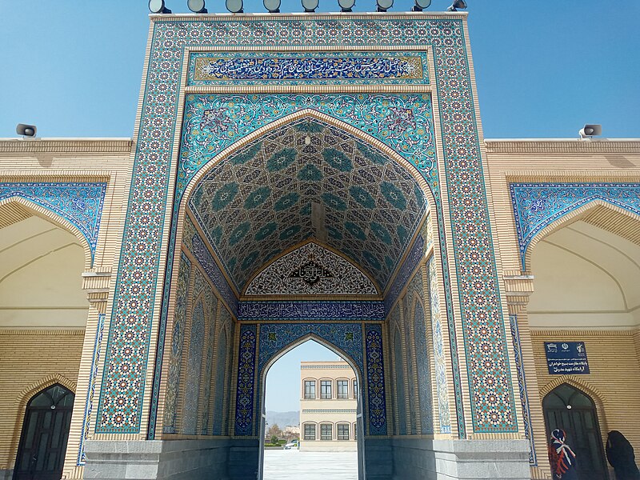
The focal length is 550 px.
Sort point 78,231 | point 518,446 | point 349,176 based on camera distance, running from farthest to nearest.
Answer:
1. point 349,176
2. point 78,231
3. point 518,446

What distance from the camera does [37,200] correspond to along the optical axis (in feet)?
18.4

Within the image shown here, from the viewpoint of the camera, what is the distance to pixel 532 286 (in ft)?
16.9

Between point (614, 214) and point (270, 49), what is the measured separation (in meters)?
4.03

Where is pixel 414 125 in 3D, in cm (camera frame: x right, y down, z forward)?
(97, -118, 567)

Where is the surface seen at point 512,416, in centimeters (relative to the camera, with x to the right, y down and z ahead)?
(160, 146, 459)

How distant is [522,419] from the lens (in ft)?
15.1

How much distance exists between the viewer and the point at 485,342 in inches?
189

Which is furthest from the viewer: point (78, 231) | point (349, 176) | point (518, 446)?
point (349, 176)

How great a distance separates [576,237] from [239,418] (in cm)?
533

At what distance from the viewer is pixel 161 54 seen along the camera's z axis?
19.5ft

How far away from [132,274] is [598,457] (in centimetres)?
637

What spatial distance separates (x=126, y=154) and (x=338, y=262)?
4.35 metres

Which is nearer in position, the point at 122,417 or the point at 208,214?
the point at 122,417

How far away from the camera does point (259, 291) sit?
896cm

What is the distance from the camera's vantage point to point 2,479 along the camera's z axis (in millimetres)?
7094

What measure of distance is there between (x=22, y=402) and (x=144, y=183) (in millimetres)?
4090

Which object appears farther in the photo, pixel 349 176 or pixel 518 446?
pixel 349 176

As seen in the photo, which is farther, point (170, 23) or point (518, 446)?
point (170, 23)

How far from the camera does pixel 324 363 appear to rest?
24.7 metres

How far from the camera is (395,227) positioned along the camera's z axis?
682 centimetres

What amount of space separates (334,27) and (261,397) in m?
5.33

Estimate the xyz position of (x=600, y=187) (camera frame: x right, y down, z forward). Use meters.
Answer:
(2.92, -0.55, 5.75)
